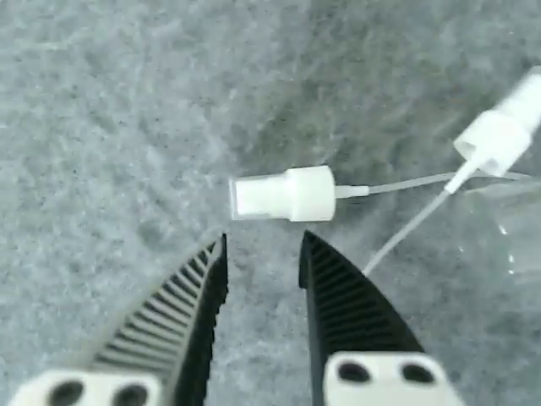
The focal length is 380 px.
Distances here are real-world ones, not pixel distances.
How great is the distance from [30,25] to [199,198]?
0.316ft

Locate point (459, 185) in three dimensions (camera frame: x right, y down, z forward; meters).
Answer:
(0.075, -0.008, 0.150)

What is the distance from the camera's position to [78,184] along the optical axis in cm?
16.3

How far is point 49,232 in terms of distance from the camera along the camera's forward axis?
0.168m

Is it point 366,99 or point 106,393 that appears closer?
point 106,393

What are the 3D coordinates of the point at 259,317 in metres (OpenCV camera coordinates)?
(-0.004, 0.050, 0.171)

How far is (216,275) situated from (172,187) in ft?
0.196

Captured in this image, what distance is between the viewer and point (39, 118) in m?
0.159

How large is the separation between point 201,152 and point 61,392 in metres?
0.105

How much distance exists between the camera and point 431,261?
0.162m

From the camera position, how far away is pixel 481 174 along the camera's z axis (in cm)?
15.6

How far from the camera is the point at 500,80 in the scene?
0.149 metres

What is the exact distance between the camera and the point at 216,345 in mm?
174

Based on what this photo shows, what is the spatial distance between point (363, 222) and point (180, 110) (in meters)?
0.088

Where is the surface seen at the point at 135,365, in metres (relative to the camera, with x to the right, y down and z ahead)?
(-0.028, 0.033, 0.080)

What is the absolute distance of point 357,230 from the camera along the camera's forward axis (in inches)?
6.35

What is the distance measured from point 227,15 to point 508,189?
132 mm

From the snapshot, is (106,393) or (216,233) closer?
(106,393)

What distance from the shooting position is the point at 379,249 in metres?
0.162

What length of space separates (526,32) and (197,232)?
0.152m
